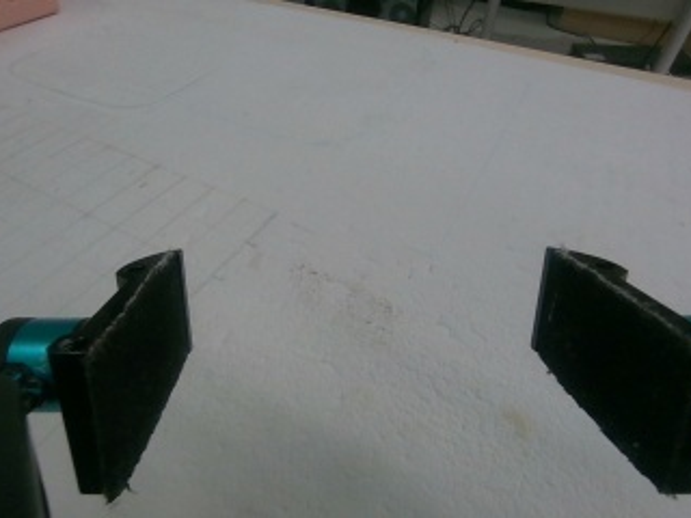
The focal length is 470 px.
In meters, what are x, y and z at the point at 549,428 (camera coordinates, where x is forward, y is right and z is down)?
(0.155, 0.065, 0.054)

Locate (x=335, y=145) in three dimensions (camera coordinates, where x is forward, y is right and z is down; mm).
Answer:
(270, -6, -65)

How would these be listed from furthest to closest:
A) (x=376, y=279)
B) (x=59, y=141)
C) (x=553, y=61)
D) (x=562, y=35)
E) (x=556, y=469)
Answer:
(x=562, y=35)
(x=553, y=61)
(x=59, y=141)
(x=376, y=279)
(x=556, y=469)

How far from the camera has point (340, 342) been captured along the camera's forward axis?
0.174m

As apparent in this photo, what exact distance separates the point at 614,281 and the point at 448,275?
4.64 inches

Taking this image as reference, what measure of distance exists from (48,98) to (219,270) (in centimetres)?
21.1

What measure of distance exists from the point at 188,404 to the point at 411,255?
0.110 meters

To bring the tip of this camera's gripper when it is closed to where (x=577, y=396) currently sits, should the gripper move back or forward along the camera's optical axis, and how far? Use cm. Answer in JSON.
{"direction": "back", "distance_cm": 2.3}

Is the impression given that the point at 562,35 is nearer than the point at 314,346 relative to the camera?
No

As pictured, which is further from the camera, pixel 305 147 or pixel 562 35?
pixel 562 35

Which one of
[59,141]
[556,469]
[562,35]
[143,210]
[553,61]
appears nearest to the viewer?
[556,469]

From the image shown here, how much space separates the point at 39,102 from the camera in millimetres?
294

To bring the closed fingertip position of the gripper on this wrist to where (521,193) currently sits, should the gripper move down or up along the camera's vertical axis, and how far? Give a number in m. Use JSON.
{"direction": "up", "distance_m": 0.040}

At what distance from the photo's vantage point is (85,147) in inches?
10.16

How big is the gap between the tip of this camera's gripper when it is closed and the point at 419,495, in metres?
0.070

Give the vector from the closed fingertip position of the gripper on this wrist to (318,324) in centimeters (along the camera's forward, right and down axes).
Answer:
(6.6, -1.1, 1.9)

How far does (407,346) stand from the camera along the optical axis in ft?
0.571

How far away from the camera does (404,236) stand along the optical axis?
0.712ft

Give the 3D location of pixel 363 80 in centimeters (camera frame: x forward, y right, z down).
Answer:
(33.3, 1.2, -12.6)

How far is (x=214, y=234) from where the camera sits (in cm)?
21.1

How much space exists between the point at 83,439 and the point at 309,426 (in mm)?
95

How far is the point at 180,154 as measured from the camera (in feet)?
0.844

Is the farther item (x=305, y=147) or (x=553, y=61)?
(x=553, y=61)

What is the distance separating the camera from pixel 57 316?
0.173m

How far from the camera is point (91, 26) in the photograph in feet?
1.286

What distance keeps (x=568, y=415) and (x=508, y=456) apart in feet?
0.090

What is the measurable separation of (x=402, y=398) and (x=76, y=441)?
4.48 inches
